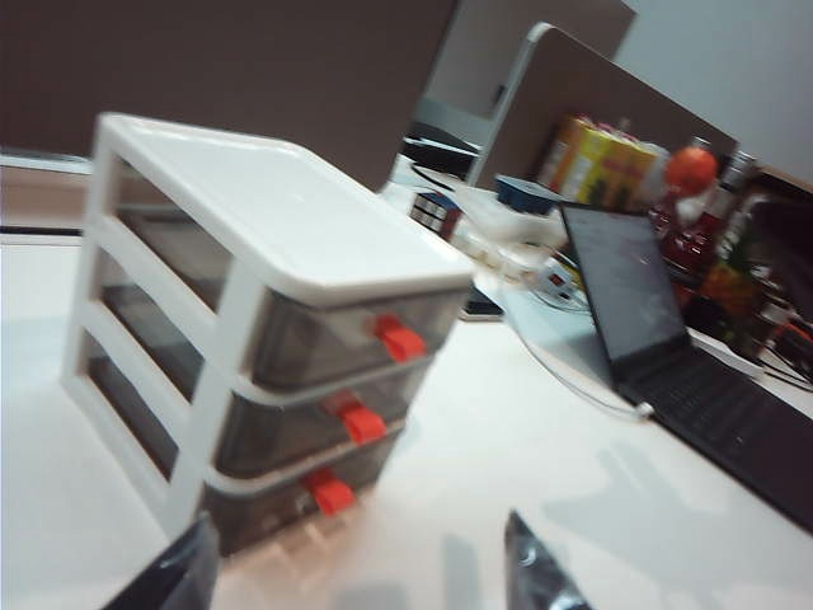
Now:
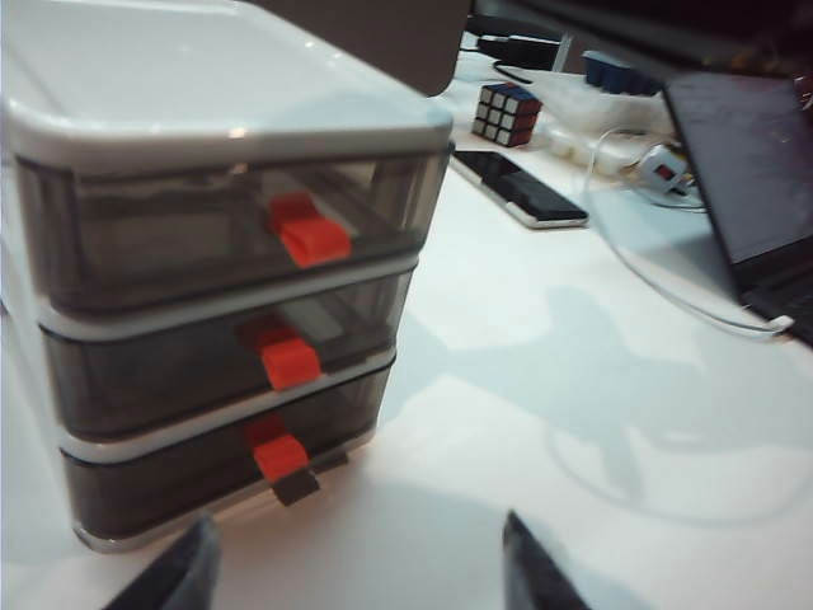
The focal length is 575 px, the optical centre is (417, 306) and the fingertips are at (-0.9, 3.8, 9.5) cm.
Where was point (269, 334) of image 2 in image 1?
[349, 404]
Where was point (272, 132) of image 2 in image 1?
[398, 279]
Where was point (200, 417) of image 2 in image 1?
[296, 464]
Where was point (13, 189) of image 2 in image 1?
[251, 306]
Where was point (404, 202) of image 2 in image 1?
[430, 316]
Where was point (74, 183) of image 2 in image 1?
[298, 308]
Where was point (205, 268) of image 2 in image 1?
[339, 360]
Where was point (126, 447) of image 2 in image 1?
[253, 484]
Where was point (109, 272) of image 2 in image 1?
[294, 361]
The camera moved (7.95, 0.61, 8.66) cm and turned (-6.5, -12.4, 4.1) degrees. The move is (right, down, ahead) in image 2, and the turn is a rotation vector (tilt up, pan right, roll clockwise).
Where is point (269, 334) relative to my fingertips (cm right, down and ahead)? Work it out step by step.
Match in image 1: (349, 404)
Lens distortion: small
Without the rotation = (349, 404) rotated by (6.5, 12.4, -4.1) degrees = (479, 338)
Parallax in x = 479 - 269 = 210 px
Pixels from centre = 479 - 417 = 62 px
Depth = (focal length * move right - pixels from centre * move ahead) / parallax = (575 * 7.95 - 62 * 8.66) / 210 = (4571.25 - 536.92) / 210 = 4034.33 / 210 = 19.2 cm
Right of the camera = (x - centre x) * depth / focal length = (269 - 417) * 19.2 / 575 = -4.9 cm
Down from the camera = (y - centre y) * depth / focal length = (334 - 306) * 19.2 / 575 = 0.9 cm
From the fingertips = (right, down, depth) - fingertips = (-4.9, 0.9, 19.2) - (-0.9, 3.8, 9.5) = (-4.0, -2.9, 9.7) cm
Between the fingers? no
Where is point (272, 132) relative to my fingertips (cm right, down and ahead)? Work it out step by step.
Match in image 1: (398, 279)
Lens distortion: small
Without the rotation = (398, 279) rotated by (6.5, 12.4, -4.1) degrees = (520, 209)
Parallax in x = 520 - 272 = 248 px
Pixels from centre = 520 - 417 = 103 px
Depth = (focal length * move right - pixels from centre * move ahead) / parallax = (575 * 7.95 - 103 * 8.66) / 248 = (4571.25 - 891.98) / 248 = 3679.27 / 248 = 14.8 cm
Right of the camera = (x - centre x) * depth / focal length = (272 - 417) * 14.8 / 575 = -3.7 cm
Down from the camera = (y - centre y) * depth / focal length = (132 - 306) * 14.8 / 575 = -4.5 cm
From the fingertips = (right, down, depth) - fingertips = (-3.7, -4.5, 14.8) - (-0.9, 3.8, 9.5) = (-2.8, -8.3, 5.3) cm
Between the fingers? no
